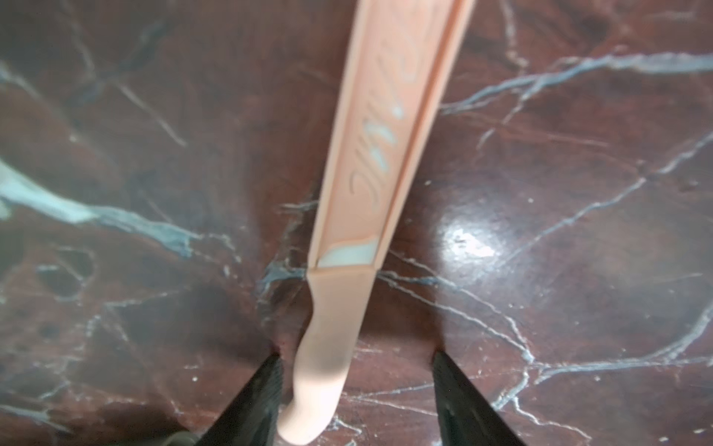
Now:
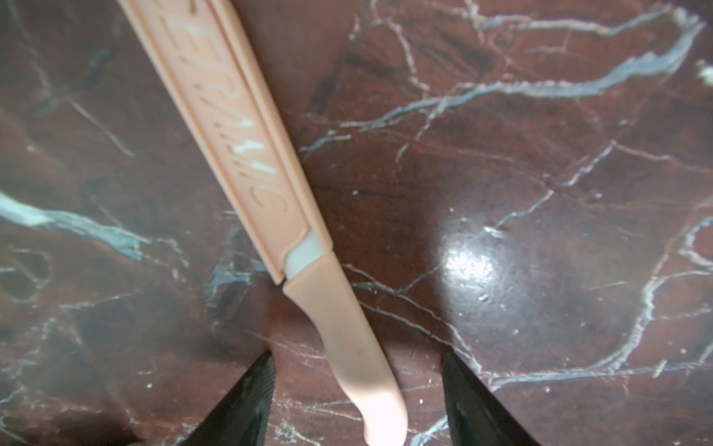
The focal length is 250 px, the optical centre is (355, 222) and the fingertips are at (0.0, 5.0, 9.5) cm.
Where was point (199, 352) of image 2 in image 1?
[247, 346]
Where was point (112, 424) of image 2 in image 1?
[157, 414]
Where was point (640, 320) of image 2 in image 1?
[708, 311]
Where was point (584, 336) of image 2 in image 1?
[646, 327]
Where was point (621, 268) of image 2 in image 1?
[701, 260]
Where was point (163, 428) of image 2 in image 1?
[208, 418]
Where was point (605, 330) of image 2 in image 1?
[669, 321]
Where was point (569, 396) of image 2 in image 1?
[618, 385]
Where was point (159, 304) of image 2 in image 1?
[209, 301]
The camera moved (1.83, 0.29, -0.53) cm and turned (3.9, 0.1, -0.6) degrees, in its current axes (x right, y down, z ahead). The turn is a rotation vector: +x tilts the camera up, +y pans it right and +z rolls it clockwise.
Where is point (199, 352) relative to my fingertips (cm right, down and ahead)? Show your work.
In image 1: (247, 346)
Lens distortion: small
Corrected for the turn = (247, 346) rotated by (-3.9, -0.1, 0.6) degrees = (241, 367)
Disparity in x = 241 − 199 = 42 px
Pixels from centre = 241 − 355 = -114 px
Depth = (focal length × move right − pixels from centre × move ahead) ÷ disparity = (250 × 1.83 − (-114) × (-0.53)) ÷ 42 = (457.5 − 60.42) ÷ 42 = 397.08 ÷ 42 = 9.5 cm
Right of the camera ≈ -5.9 cm
Down from the camera ≈ 4.6 cm
From the fingertips = (right, down, depth) − fingertips = (-5.9, 4.6, 9.5) − (0.0, 5.0, 9.5) = (-5.9, -0.4, 0.0) cm
If I closed now, would that point be between the fingertips? no
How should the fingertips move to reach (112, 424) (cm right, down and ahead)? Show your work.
In image 1: (157, 414)
Lens distortion: small
Corrected for the turn = (157, 414) rotated by (-3.9, -0.1, 0.6) degrees = (143, 441)
Disparity in x = 143 − 112 = 31 px
Pixels from centre = 143 − 355 = -212 px
Depth = (focal length × move right − pixels from centre × move ahead) ÷ disparity = (250 × 1.83 − (-212) × (-0.53)) ÷ 31 = (457.5 − 112.36) ÷ 31 = 345.14 ÷ 31 = 11.1 cm
Right of the camera ≈ -10.9 cm
Down from the camera ≈ 8.4 cm
From the fingertips = (right, down, depth) − fingertips = (-10.9, 8.4, 11.1) − (0.0, 5.0, 9.5) = (-10.9, 3.4, 1.6) cm
If I closed now, would that point be between the fingertips? no
